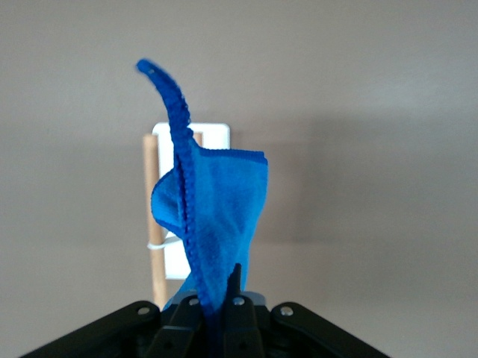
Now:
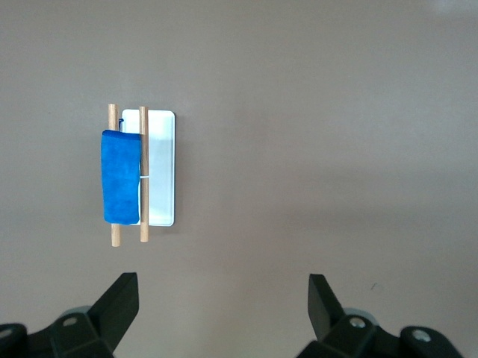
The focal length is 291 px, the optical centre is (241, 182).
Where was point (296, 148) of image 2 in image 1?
[400, 172]
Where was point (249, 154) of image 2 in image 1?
[335, 181]
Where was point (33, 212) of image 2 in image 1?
[40, 263]
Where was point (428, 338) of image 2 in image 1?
on the gripper
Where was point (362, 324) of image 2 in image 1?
on the gripper
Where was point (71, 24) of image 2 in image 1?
out of view
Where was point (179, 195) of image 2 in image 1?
hidden
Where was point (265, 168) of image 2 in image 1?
[355, 200]
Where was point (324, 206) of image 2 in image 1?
[432, 249]
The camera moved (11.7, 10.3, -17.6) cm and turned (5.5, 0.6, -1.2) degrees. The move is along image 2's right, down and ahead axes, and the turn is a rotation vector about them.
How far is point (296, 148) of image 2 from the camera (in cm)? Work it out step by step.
Same point in image 1: (400, 172)
Lens distortion: small
With the camera's turn undone = (400, 172) rotated by (-5.5, -0.6, 1.2) degrees = (396, 203)
Parallax in x = 396 - 296 = 100 px
Pixels from centre = 396 - 241 = 155 px
Depth = (focal length * move right - pixels from centre * move ahead) / parallax = (291 * 11.7 - 155 * (-17.6)) / 100 = (3404.7 - (-2728)) / 100 = 6132.7 / 100 = 61.3 cm
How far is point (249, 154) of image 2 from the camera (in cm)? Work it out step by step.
Same point in image 1: (335, 181)
Lens distortion: small
With the camera's turn undone = (335, 181) rotated by (-5.5, -0.6, 1.2) degrees = (332, 211)
Parallax in x = 332 - 249 = 83 px
Pixels from centre = 332 - 241 = 91 px
Depth = (focal length * move right - pixels from centre * move ahead) / parallax = (291 * 11.7 - 91 * (-17.6)) / 83 = (3404.7 - (-1601.6)) / 83 = 5006.3 / 83 = 60.3 cm
